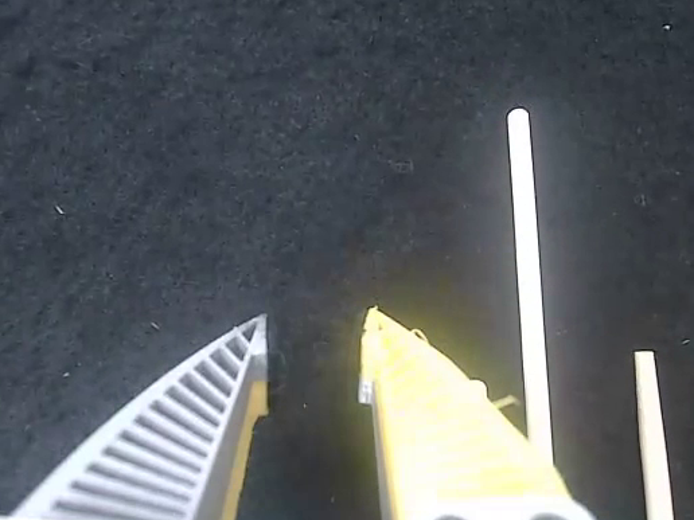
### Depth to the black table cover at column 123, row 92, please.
about 17.6 cm

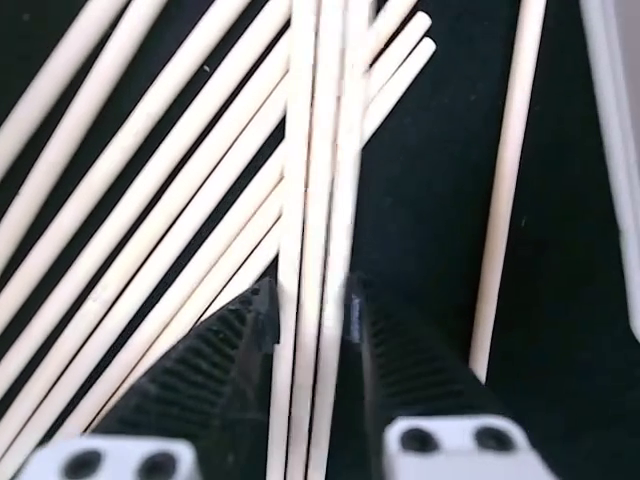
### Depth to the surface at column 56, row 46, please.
about 11.0 cm

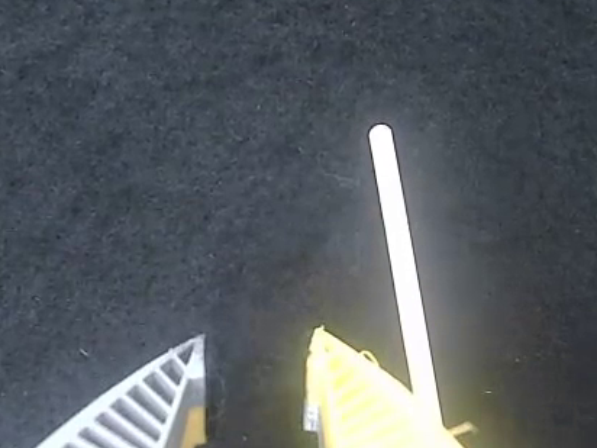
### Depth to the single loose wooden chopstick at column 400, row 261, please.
about 17.6 cm

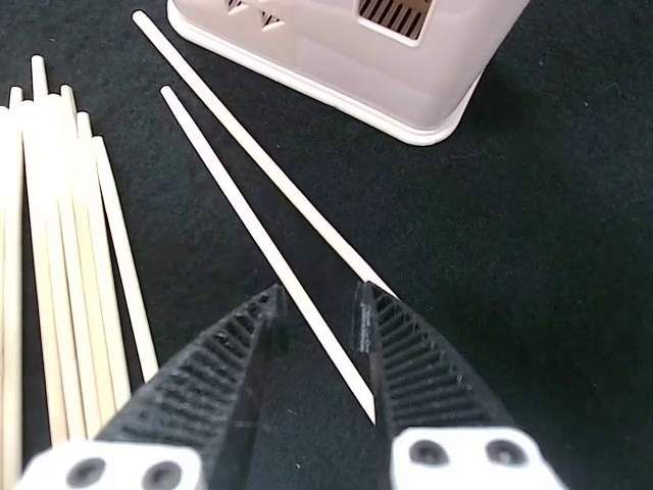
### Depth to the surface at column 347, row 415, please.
about 17.7 cm

